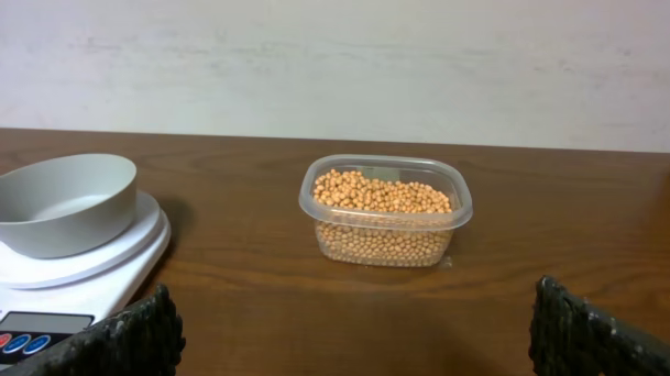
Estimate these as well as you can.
Q: Straight-line distance, gripper fingertips to the scale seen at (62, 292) in mm? A rough figure will do.
A: The scale lies roughly 304 millimetres from the fingertips.
Q: In which lateral direction, left or right, does the smooth pale bowl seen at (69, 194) sit relative to the gripper?
A: To line up with the smooth pale bowl, the gripper must shift left.
Q: Along the gripper's pointing direction, how far is the fingertip plane from the smooth pale bowl in mm? A rough figure will do.
A: Only counting the approach direction, the smooth pale bowl is forward of the fingertip plane by 246 millimetres.
